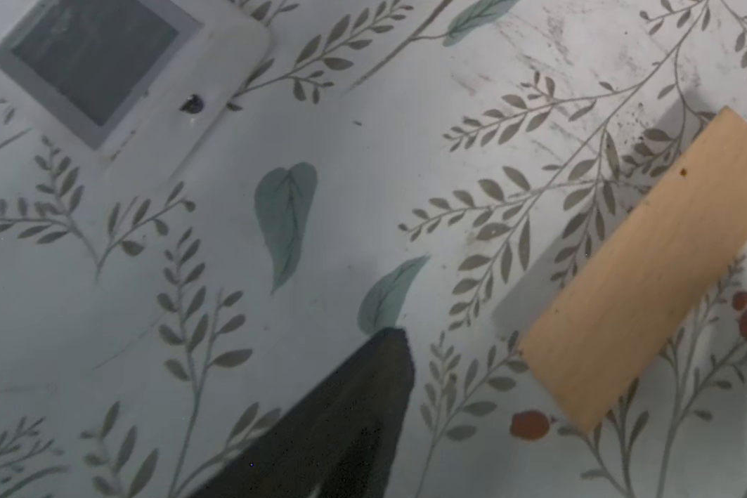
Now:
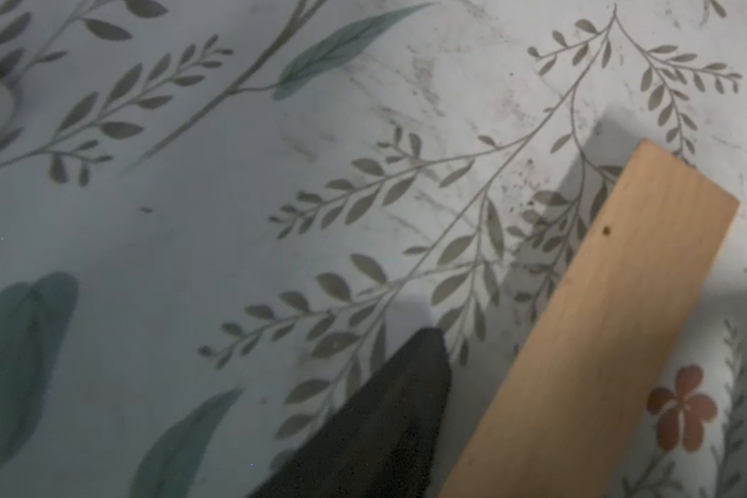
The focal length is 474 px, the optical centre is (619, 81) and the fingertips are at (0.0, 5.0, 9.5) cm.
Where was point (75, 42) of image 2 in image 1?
out of view
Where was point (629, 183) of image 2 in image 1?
[707, 139]
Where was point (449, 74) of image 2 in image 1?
[576, 31]
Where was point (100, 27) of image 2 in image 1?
out of view
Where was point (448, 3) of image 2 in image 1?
out of view
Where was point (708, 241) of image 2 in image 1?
out of view
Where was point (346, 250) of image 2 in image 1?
[499, 163]
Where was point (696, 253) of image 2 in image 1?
out of view
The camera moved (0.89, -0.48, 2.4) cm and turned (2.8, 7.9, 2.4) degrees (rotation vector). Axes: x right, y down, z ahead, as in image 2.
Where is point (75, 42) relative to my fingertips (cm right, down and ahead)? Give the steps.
Same point in image 1: out of view, so can't triangulate
Depth by eye ≈ 11.5 cm
Right of the camera = (x - centre x) · depth / focal length = (75 - 619) · 11.5 / 474 = -13.2 cm
Down from the camera = (y - centre y) · depth / focal length = (42 - 81) · 11.5 / 474 = -0.9 cm
From the fingertips = (right, down, depth) - fingertips = (-13.2, -0.9, 11.5) - (0.0, 5.0, 9.5) = (-13.2, -5.9, 2.0) cm
Would closing now pinch that exact spot? no
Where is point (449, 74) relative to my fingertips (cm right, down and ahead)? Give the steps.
Same point in image 1: (576, 31)
Lens distortion: small
With the camera's turn undone = (576, 31) rotated by (-2.8, -7.9, -2.4) degrees = (508, 57)
Parallax in x = 508 - 449 = 59 px
Pixels from centre = 508 - 619 = -111 px
Depth = (focal length · move right - pixels from centre · move ahead) / parallax = (474 · 0.89 - (-111) · 2.4) / 59 = (421.86 - (-266.4)) / 59 = 688.26 / 59 = 11.7 cm
Right of the camera = (x - centre x) · depth / focal length = (449 - 619) · 11.7 / 474 = -4.2 cm
Down from the camera = (y - centre y) · depth / focal length = (74 - 81) · 11.7 / 474 = -0.2 cm
From the fingertips = (right, down, depth) - fingertips = (-4.2, -0.2, 11.7) - (0.0, 5.0, 9.5) = (-4.2, -5.2, 2.2) cm
Would closing now pinch that exact spot? no
